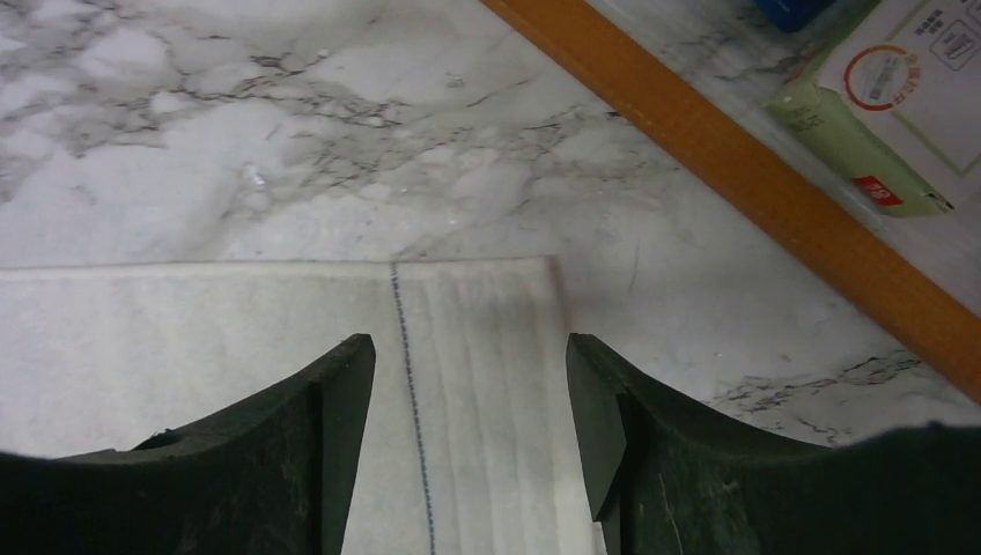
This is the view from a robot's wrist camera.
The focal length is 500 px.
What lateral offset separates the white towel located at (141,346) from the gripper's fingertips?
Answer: 16.0 cm to the left
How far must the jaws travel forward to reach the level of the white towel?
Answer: 4.7 cm
